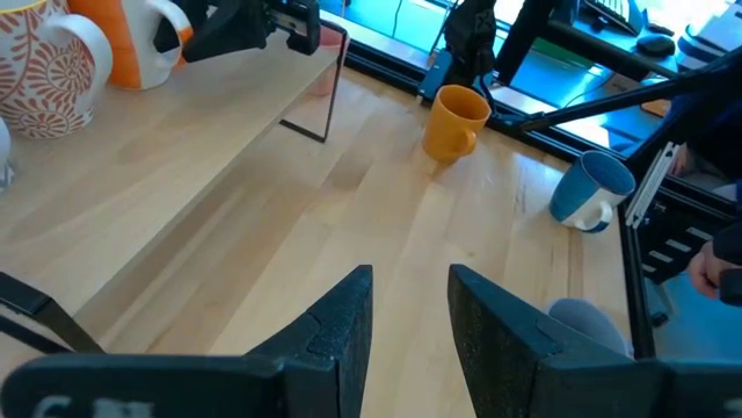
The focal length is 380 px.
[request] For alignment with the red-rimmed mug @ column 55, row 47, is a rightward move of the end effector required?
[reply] no
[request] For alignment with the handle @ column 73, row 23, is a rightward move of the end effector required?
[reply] no
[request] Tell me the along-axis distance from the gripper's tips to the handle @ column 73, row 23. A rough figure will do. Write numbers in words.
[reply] one hundred eighty-three millimetres
